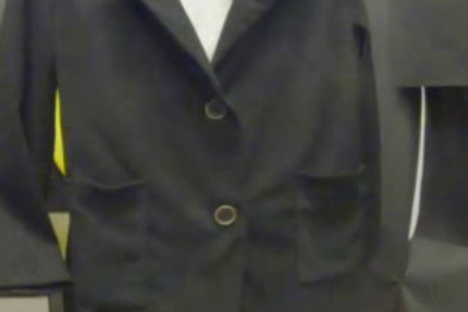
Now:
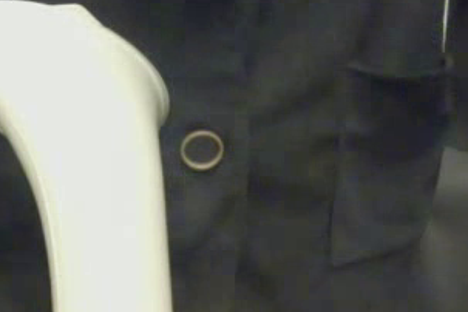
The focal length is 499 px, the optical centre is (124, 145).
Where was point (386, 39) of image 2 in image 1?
[324, 156]
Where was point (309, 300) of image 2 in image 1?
[287, 303]
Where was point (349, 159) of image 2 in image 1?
[304, 222]
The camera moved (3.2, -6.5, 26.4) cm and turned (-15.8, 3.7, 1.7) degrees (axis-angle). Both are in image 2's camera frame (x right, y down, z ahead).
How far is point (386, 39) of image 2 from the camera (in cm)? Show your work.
Same point in image 1: (324, 156)
Lens distortion: too large to triangulate
Estimated depth ≈ 25.9 cm
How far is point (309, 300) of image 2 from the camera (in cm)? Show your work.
Same point in image 1: (287, 303)
Lens distortion: too large to triangulate
Estimated depth ≈ 28.9 cm
